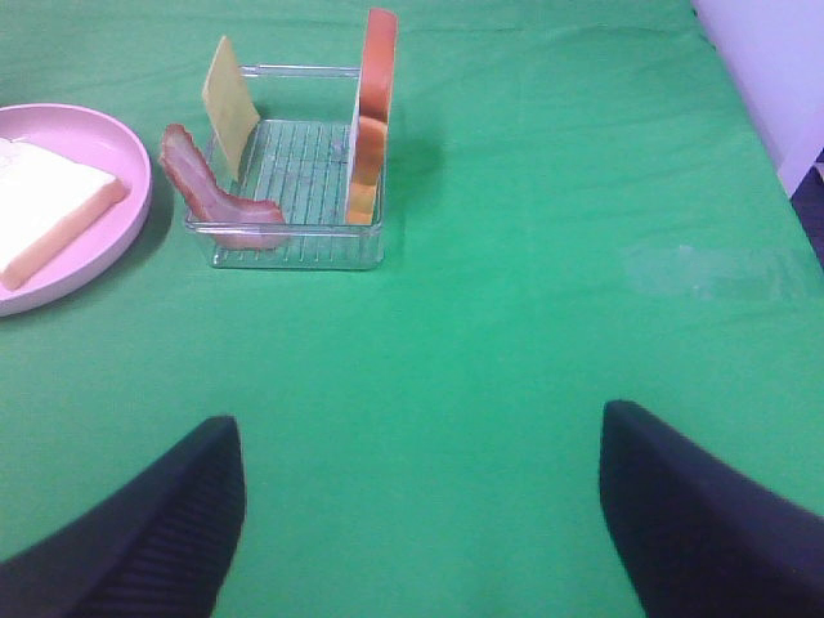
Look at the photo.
Input: If the wrist camera rolled 180 degrees about its lens axis, on which side of the bacon strip at (x=184, y=164) would the white bread slice at (x=53, y=196) appear, right or left?
Output: Right.
Input: If the aim is to nudge the white bread slice at (x=53, y=196) so it ends up further from the bacon strip at (x=184, y=164), should the gripper contact the white bread slice at (x=53, y=196) on its left or right side from the camera's perspective?
Output: Right.
